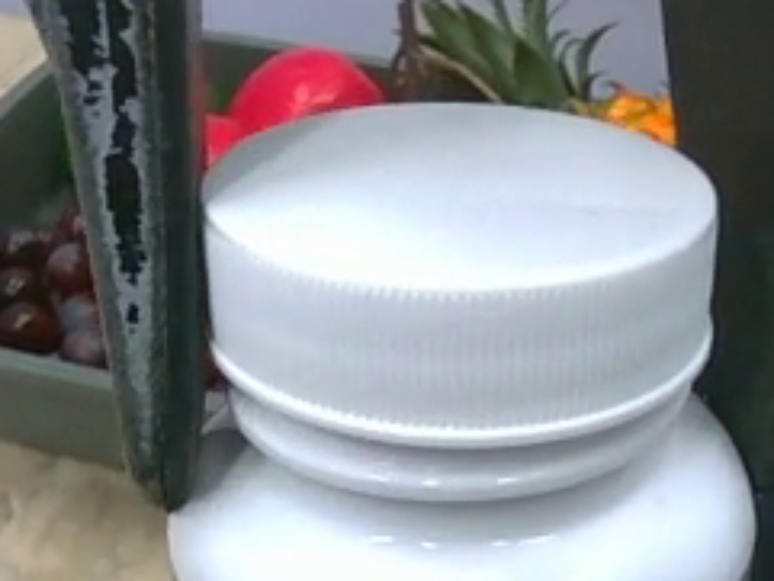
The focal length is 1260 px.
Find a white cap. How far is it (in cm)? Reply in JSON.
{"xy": [435, 271], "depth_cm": 8.0}
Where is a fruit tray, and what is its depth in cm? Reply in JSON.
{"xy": [4, 168], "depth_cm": 52.9}
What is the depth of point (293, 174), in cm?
9.3
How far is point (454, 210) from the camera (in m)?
0.088
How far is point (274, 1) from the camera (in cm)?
73.4
